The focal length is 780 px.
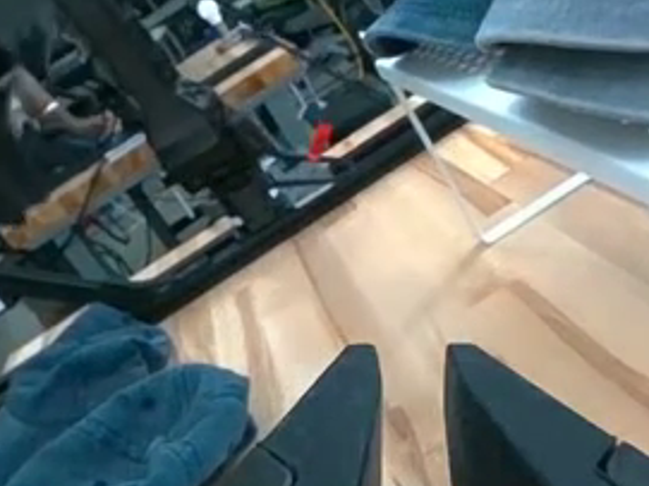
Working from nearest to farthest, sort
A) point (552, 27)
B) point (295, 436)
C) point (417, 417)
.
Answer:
point (295, 436)
point (552, 27)
point (417, 417)

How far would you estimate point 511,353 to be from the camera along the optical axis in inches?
17.67

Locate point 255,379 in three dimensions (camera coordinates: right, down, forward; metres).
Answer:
(-0.051, 0.102, 0.587)

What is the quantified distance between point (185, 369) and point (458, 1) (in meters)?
0.321

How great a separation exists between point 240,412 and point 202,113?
32.4 cm

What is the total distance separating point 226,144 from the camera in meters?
0.748

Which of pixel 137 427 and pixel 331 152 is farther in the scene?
pixel 331 152

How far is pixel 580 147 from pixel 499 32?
0.048 metres

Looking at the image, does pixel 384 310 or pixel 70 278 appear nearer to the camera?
pixel 384 310

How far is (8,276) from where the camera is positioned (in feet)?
2.538

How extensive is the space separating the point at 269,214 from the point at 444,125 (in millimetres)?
202

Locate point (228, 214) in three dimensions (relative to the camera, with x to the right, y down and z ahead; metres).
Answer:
(-0.097, -0.029, 0.805)

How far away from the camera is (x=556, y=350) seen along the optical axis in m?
0.430

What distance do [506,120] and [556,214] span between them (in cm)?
25.6

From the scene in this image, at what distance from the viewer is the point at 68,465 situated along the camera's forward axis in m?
0.540

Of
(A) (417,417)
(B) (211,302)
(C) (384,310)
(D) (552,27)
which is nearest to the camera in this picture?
(D) (552,27)

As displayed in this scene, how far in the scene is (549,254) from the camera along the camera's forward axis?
51.5 cm

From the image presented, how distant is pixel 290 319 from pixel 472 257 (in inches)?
6.39

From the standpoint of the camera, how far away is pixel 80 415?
2.041 ft

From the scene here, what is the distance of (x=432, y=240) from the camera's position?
0.624m

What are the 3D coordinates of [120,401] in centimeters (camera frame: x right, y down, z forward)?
(-14.6, 11.4, 56.7)

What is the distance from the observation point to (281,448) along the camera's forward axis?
0.074 m

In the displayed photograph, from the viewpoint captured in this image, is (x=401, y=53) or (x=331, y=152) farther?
(x=331, y=152)
